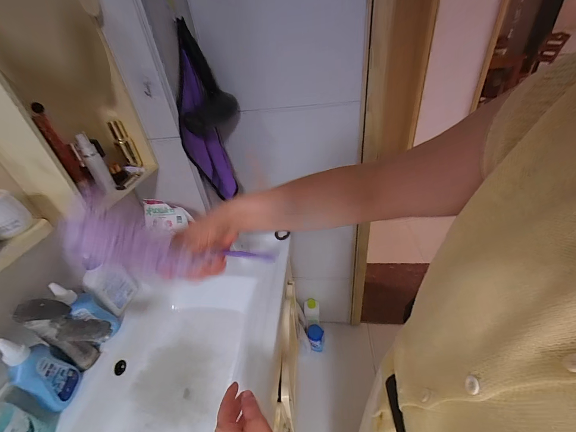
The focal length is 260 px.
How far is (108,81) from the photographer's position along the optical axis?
0.57 metres

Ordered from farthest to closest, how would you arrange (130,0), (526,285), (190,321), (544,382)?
(190,321), (130,0), (526,285), (544,382)

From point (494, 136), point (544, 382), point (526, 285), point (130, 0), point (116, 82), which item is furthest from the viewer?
point (116, 82)

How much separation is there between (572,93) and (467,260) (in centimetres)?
13.3

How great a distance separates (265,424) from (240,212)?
0.26 metres

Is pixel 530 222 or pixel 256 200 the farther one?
pixel 256 200

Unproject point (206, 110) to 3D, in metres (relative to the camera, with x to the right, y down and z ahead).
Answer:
(-0.236, -0.304, 0.740)

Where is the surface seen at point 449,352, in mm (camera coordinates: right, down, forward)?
(139, 118, 221)

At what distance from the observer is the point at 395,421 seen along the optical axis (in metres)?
0.32

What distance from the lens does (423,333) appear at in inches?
10.68

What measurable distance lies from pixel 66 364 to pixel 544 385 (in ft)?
2.29

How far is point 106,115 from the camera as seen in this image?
626 mm

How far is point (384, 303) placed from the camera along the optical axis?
150.9 centimetres

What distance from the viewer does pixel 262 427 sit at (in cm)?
29.4

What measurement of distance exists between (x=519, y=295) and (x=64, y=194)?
0.65 meters

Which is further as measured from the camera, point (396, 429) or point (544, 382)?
point (396, 429)

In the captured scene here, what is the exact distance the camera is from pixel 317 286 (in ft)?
4.33

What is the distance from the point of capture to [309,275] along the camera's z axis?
1286 millimetres

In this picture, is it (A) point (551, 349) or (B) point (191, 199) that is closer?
(A) point (551, 349)

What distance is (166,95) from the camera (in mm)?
581

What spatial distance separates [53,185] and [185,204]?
1.231 ft

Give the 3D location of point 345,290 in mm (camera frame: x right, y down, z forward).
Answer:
(293, 379, 1312)

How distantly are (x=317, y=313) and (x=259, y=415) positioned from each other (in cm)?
106.8
